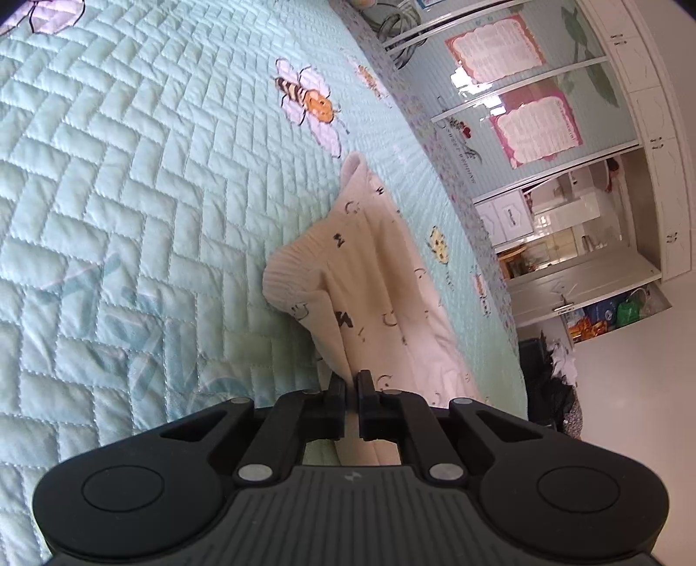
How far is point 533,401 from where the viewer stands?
5.539ft

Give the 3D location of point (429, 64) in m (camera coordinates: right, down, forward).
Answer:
(0.568, -1.724, 1.851)

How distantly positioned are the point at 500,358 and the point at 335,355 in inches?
29.82

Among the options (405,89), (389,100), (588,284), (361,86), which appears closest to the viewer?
(361,86)

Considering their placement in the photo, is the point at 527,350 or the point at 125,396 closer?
the point at 125,396

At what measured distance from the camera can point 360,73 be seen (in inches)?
22.04

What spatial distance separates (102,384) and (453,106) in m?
2.53

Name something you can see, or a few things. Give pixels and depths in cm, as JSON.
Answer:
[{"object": "wardrobe", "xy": [544, 109], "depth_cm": 175.4}, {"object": "mint quilted bedspread", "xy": [131, 174], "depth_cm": 12.1}, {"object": "cream garment", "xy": [370, 278], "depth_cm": 23.0}]

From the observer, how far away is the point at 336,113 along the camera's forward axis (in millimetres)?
357

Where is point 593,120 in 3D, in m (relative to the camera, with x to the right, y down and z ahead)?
(1.803, -1.358, 1.640)

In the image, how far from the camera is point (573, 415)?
5.081ft

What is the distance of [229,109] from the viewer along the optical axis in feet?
0.63

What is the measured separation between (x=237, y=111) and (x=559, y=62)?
259.9 cm

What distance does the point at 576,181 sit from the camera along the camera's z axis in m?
2.32

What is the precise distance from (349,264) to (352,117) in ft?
0.98

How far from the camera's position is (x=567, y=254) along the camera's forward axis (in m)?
2.94

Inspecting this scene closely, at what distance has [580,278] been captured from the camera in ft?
8.43

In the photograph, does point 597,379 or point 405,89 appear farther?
point 597,379
